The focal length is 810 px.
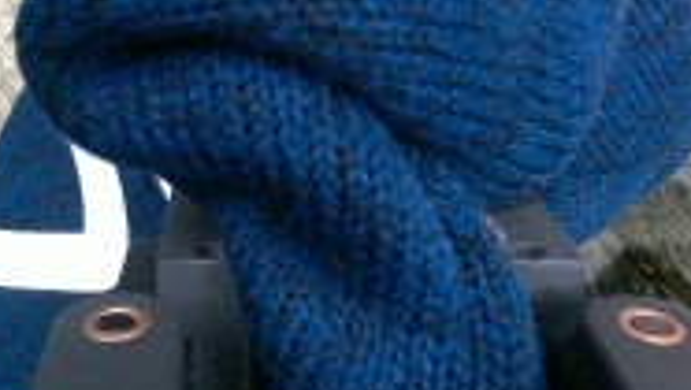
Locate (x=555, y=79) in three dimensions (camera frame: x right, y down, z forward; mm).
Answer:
(22, -12, 88)

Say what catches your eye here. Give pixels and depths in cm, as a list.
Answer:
- knit (369,72): 7.7 cm

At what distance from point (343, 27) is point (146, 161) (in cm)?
2.4

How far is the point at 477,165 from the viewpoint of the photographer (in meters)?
0.09

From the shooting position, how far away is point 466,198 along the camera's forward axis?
83 millimetres

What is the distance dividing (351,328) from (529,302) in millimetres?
17

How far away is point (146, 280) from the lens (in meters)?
0.09

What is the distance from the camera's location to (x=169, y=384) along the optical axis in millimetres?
65

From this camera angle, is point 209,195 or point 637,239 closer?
point 209,195

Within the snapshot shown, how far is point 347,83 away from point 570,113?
0.088 ft

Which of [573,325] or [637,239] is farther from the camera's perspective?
[637,239]

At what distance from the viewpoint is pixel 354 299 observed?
78mm

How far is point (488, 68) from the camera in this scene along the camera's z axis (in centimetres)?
8.3

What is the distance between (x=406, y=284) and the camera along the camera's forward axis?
0.08m

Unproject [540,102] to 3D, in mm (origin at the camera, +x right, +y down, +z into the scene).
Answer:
(20, -10, 87)

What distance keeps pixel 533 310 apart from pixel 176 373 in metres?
0.04

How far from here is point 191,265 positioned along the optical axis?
0.269 ft
